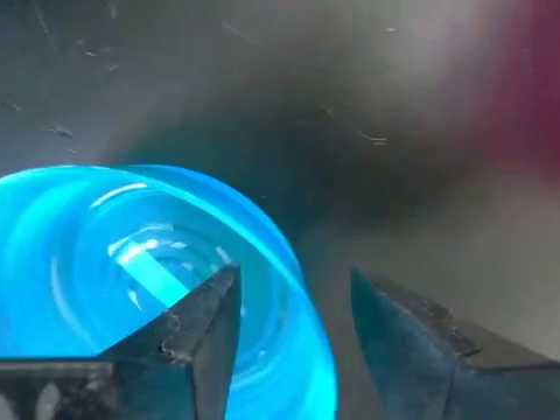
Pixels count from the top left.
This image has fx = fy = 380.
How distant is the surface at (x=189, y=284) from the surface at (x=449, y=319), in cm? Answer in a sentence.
Going straight from the surface at (x=449, y=319) to the surface at (x=189, y=284) covers 9.0 cm.
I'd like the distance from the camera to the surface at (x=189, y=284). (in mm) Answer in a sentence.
The camera sees the surface at (x=189, y=284) at a depth of 135 mm.
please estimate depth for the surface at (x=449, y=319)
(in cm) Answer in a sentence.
The surface at (x=449, y=319) is at a depth of 7.3 cm.
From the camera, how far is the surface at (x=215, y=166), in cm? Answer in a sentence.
In camera coordinates, the surface at (x=215, y=166) has a depth of 12.9 cm.
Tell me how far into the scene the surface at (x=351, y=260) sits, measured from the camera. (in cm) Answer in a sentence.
The distance from the camera to the surface at (x=351, y=260) is 13.7 cm.
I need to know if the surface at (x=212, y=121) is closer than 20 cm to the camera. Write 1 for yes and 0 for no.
1
